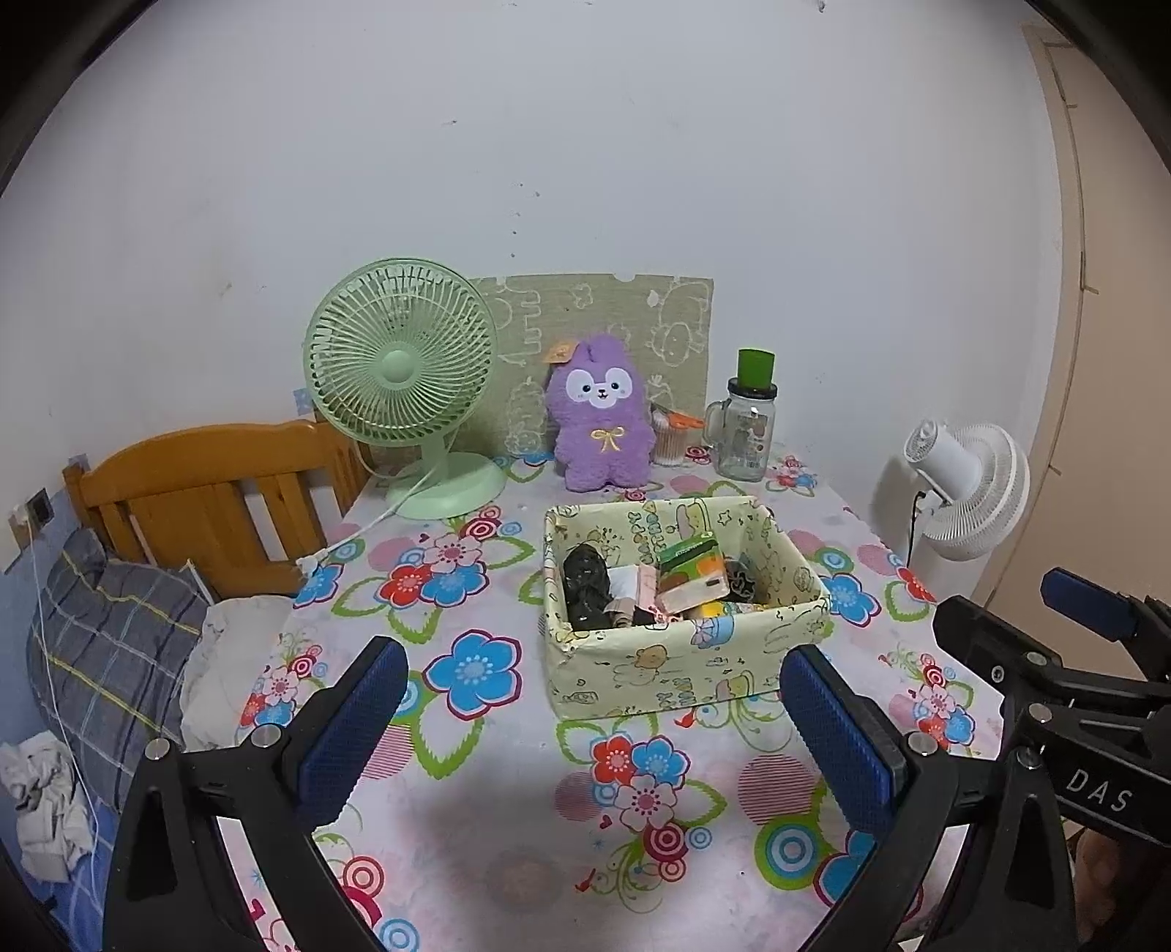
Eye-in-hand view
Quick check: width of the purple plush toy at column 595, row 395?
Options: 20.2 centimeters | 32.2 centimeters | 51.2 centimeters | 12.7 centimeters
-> 12.7 centimeters
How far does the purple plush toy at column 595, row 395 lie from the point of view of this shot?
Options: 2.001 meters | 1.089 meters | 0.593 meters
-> 0.593 meters
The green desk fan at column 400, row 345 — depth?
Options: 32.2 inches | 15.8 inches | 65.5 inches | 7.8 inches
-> 15.8 inches
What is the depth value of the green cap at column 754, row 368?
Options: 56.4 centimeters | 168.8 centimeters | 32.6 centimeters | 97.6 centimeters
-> 56.4 centimeters
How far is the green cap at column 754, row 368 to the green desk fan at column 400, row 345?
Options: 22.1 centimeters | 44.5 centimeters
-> 44.5 centimeters
